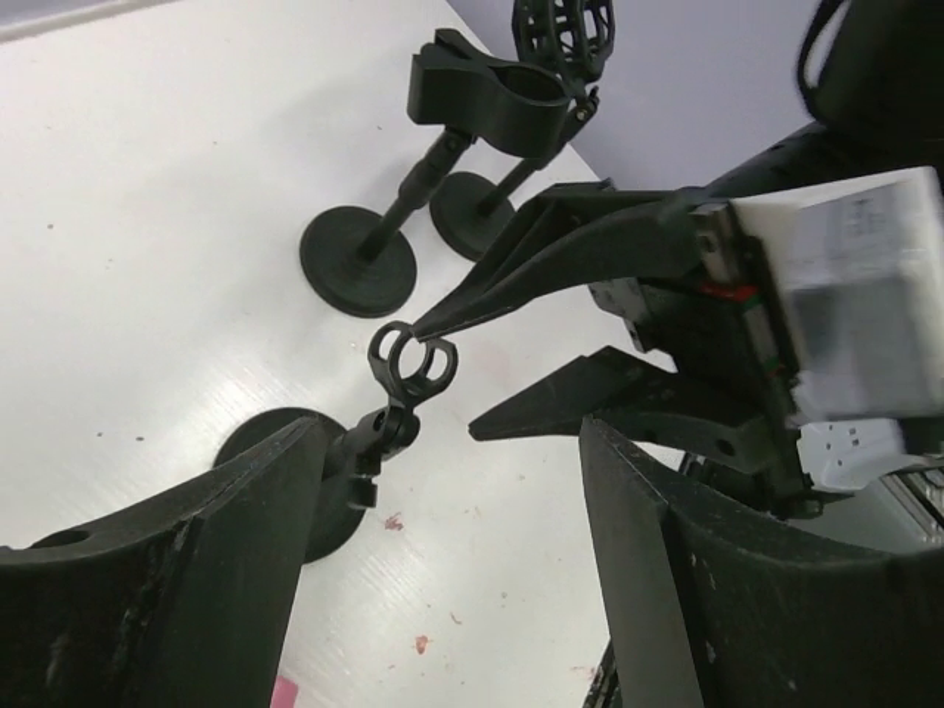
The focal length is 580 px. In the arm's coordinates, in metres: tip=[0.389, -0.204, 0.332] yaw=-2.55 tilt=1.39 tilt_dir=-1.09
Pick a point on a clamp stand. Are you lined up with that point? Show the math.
Clamp stand: pixel (359, 261)
Where the gripper would land if lowered vertically: (225, 576)
Gap right in the picture ≈ 0.059 m
Gap up in the picture ≈ 0.269 m
Picture right, in the arm's axes = (cos(yaw), sin(yaw)) = (cos(-2.55), sin(-2.55)) = (-0.830, -0.558)
Picture up, in the arm's axes = (-sin(yaw), cos(yaw)) = (0.558, -0.830)
Move = gap right × picture right + gap up × picture up = 0.059 × (-0.830, -0.558) + 0.269 × (0.558, -0.830) = (0.101, -0.256) m
New position = tip + move = (0.389, -0.204) + (0.101, -0.256) = (0.490, -0.460) m
Distance to move = √(0.101² + (-0.256)²) = 0.275 m
Lined up (within 0.02 m)? 0.275 ≥ 0.02, so no
